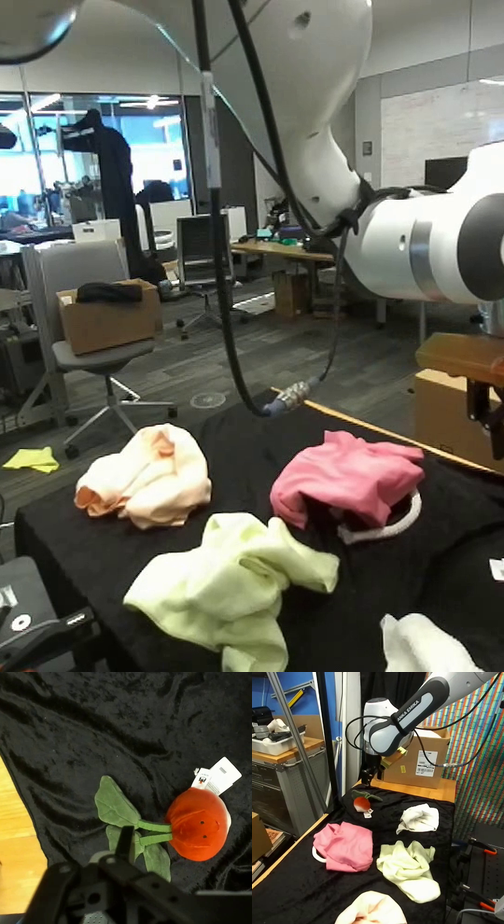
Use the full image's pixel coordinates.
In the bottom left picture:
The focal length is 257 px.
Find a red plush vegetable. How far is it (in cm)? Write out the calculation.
Position in the image: (199, 827)
Opposite edges: (186, 858), (208, 789)
Size in the image = sqrt((208 - 186)^2 + (858 - 789)^2) = 72 px
True size: about 8.2 cm
Distance = focal length * true size / size in the image = 257 * 8.2 / 72 = 29.3 cm
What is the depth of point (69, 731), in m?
0.31
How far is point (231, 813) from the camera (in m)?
0.33
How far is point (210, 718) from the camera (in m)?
0.29
